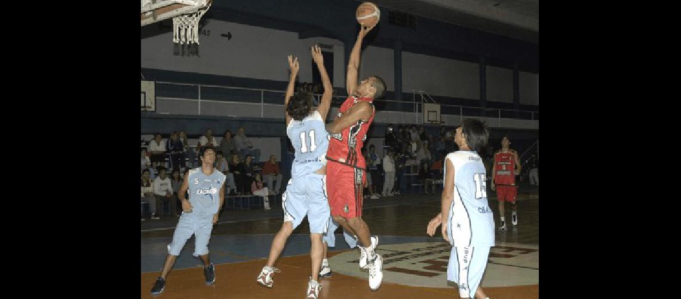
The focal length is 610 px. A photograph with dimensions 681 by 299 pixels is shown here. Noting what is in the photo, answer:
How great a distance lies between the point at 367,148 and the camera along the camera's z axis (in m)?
20.5

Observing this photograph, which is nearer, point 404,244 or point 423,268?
point 423,268

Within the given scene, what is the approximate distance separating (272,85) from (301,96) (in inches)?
658

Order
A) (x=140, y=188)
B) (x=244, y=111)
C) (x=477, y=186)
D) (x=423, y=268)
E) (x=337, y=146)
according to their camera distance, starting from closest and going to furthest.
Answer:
1. (x=140, y=188)
2. (x=477, y=186)
3. (x=337, y=146)
4. (x=423, y=268)
5. (x=244, y=111)

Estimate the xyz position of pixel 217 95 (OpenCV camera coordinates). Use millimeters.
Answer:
(-4042, -1760, 20016)

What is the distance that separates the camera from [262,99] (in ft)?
59.0

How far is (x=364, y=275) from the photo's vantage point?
21.1ft

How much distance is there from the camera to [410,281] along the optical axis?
6121 millimetres

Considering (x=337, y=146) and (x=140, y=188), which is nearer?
(x=140, y=188)

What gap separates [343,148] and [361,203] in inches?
21.6

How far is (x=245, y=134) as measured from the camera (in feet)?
56.7

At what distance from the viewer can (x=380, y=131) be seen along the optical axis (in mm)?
20281

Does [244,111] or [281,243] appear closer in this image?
[281,243]

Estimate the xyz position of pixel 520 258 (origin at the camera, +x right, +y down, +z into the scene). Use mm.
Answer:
(2245, 1363, 7602)

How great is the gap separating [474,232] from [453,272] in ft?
1.38

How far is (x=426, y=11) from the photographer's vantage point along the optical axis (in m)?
23.2

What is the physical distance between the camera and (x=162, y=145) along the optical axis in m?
15.2

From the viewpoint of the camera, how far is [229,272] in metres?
6.80

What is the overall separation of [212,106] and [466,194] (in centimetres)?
1523

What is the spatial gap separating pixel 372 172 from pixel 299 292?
45.4 ft

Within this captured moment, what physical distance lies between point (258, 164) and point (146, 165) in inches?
160

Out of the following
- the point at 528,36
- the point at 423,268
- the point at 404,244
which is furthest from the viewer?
the point at 528,36

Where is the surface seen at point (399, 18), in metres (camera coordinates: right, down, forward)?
(2.24, -4.94, 22.92)
